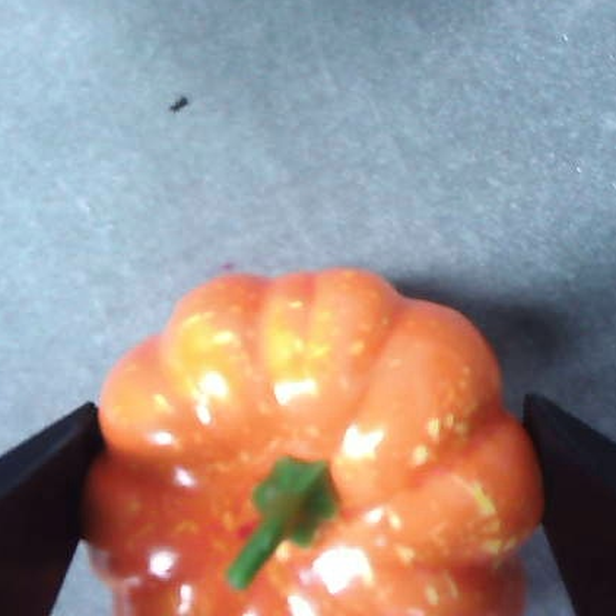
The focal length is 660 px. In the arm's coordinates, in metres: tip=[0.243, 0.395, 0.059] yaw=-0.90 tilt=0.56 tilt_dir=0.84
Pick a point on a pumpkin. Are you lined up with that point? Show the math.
Pumpkin: pixel (316, 448)
Going straight down, the gripper lands at: (316, 421)
Gap right in the image ≈ 0.003 m
Gap up in the image ≈ -0.003 m
Image right, in the arm's axes = (cos(yaw), sin(yaw)) = (cos(-0.90), sin(-0.90)) = (0.622, -0.783)
Image up, in the arm's axes = (-sin(yaw), cos(yaw)) = (0.783, 0.622)
Move = gap right * image right + gap up * image up = 0.003 * (0.622, -0.783) + (-0.003) * (0.783, 0.622) = (0.000, -0.004) m
Target = tip + move = (0.243, 0.395) + (0.000, -0.004) = (0.243, 0.391) m
Distance to move = sqrt(0.000^2 + (-0.004)^2) = 0.004 m
Lined up (within 0.02 m)? 0.004 < 0.02, so yes
